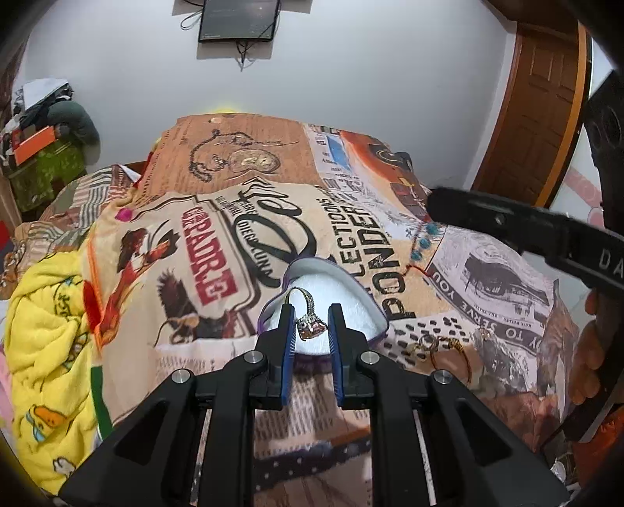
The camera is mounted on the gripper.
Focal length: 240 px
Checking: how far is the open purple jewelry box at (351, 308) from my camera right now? It's roughly 0.198m from the lens.
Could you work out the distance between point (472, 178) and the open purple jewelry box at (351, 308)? About 2.322m.
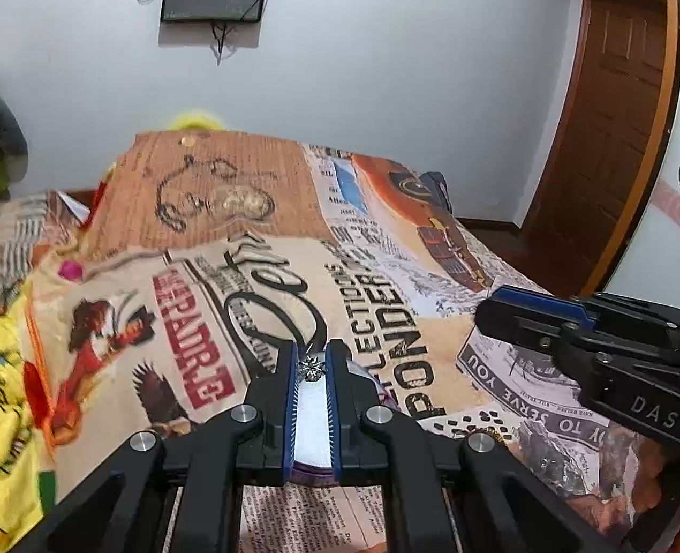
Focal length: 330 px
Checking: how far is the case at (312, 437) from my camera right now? It's roughly 0.206m from the lens.
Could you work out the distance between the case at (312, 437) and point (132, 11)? About 1.519m.
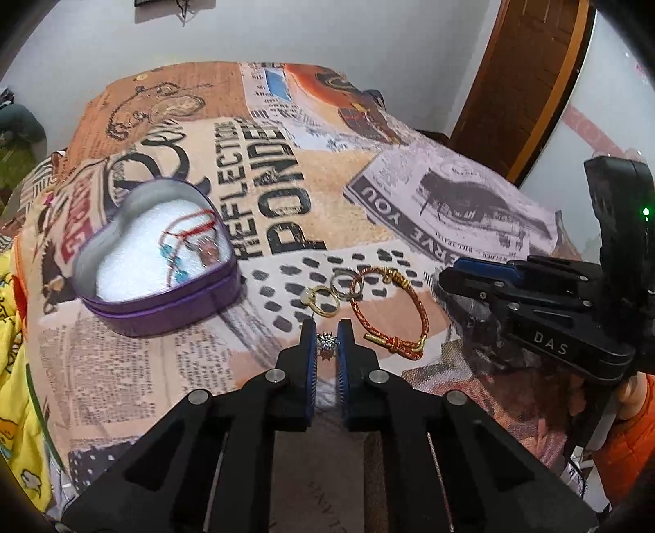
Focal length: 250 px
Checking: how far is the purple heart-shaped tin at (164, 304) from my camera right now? It's roughly 0.100m from the lens.
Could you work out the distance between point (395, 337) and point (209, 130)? About 0.258m.
